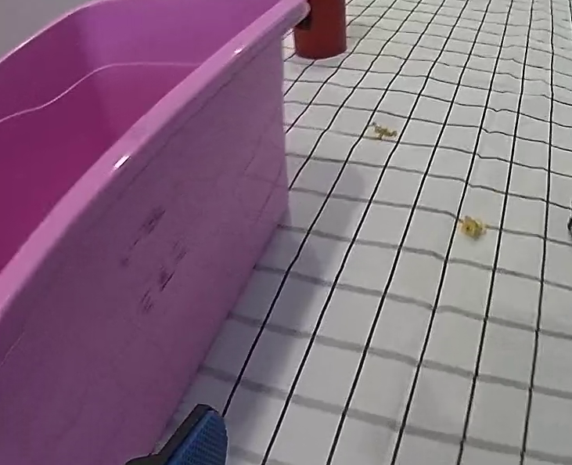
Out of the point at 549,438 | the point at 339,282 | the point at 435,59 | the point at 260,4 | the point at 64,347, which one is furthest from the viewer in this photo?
the point at 435,59

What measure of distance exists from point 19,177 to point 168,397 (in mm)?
237

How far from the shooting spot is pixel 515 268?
0.340 meters

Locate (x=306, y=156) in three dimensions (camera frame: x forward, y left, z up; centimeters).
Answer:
(47.3, -1.8, 7.5)

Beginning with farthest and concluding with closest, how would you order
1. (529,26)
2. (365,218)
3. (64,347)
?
(529,26) → (365,218) → (64,347)

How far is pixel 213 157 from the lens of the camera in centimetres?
26.9

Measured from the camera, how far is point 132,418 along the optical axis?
0.836ft

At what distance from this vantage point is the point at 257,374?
31.9 cm

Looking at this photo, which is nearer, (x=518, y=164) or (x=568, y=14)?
(x=518, y=164)

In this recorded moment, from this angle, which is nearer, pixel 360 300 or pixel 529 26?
pixel 360 300

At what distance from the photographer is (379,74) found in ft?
1.871

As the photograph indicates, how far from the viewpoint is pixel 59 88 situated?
1.287 feet

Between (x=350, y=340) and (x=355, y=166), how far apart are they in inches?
7.41

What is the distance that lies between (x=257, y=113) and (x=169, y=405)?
0.194 m

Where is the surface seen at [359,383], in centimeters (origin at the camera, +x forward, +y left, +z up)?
(30.1, -4.6, -9.8)

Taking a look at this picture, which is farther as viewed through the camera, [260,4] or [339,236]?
[339,236]

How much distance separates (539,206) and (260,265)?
0.248 meters

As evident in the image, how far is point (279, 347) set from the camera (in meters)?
0.331

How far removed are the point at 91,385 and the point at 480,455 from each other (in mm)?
225

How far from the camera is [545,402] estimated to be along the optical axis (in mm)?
264

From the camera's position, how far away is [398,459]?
0.261 metres

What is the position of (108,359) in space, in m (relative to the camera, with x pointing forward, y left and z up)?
(0.224, 0.092, -0.059)

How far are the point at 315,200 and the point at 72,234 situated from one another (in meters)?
0.279
